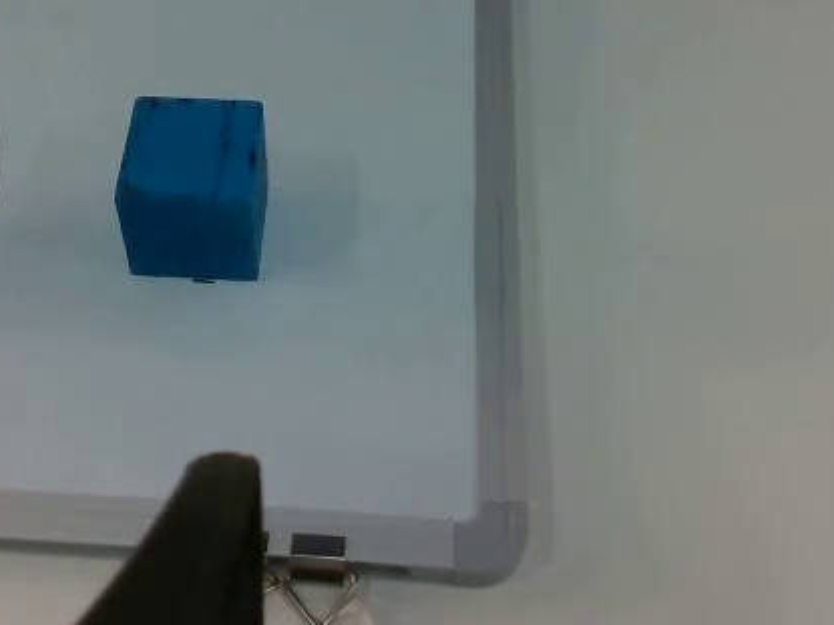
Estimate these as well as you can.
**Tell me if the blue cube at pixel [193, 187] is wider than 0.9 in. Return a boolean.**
true

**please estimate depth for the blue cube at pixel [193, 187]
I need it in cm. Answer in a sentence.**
Measured from the camera, the blue cube at pixel [193, 187] is 43.6 cm away.

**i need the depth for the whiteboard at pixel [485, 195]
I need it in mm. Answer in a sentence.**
From the viewpoint of this photo, the whiteboard at pixel [485, 195] is 502 mm away.

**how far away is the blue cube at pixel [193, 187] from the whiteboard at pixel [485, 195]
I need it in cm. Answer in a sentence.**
A straight line from the whiteboard at pixel [485, 195] to the blue cube at pixel [193, 187] would be 13.1 cm long.

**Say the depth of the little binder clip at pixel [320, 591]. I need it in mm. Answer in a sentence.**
The little binder clip at pixel [320, 591] sits 401 mm from the camera.

